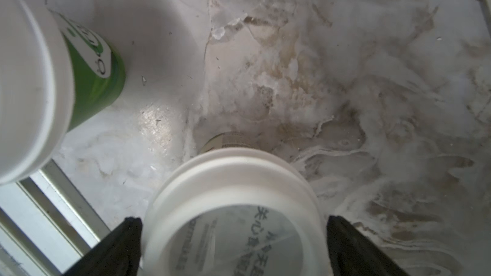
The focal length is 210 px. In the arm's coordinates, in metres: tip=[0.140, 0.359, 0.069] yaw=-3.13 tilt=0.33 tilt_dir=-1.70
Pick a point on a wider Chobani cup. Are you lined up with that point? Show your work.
Wider Chobani cup: at (36, 72)
Where the gripper would land: (237, 228)
Error right in the picture ≈ -0.058 m
Error up in the picture ≈ 0.065 m
Picture right, in the arm's axes = (cos(yaw), sin(yaw)) = (cos(-3.13), sin(-3.13)) = (-1.000, -0.012)
Picture up, in the arm's axes = (-sin(yaw), cos(yaw)) = (0.012, -1.000)
Move = error right × picture right + error up × picture up = -0.058 × (-1.000, -0.012) + 0.065 × (0.012, -1.000) = (0.059, -0.064) m
Goal = tip + move = (0.140, 0.359) + (0.059, -0.064) = (0.199, 0.295) m
Distance to move = √(0.059² + (-0.064)²) = 0.087 m
Lined up (within 0.02 m)? 0.087 ≥ 0.02, so no
